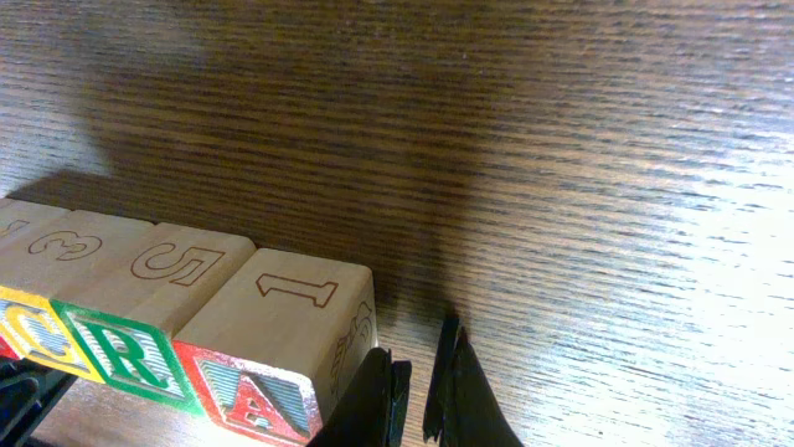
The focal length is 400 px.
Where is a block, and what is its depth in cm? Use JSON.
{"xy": [274, 345], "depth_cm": 7.5}
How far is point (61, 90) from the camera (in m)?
0.092
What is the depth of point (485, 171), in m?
0.072
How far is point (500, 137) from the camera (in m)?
0.068
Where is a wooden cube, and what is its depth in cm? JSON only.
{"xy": [58, 255], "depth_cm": 9.5}
